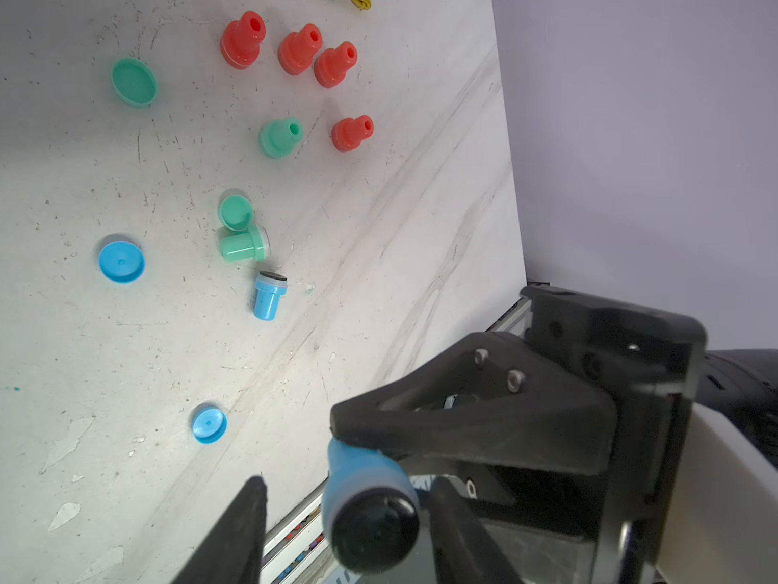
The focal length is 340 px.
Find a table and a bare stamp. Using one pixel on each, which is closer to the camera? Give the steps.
Table: pixel (4, 345), depth ≈ 20.4 cm
Bare stamp: pixel (361, 475), depth ≈ 9.3 cm
Compare the depths: 9.3 < 20.4
Answer: bare stamp
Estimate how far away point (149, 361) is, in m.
0.252
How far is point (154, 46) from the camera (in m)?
0.238
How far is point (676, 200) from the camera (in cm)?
46.1
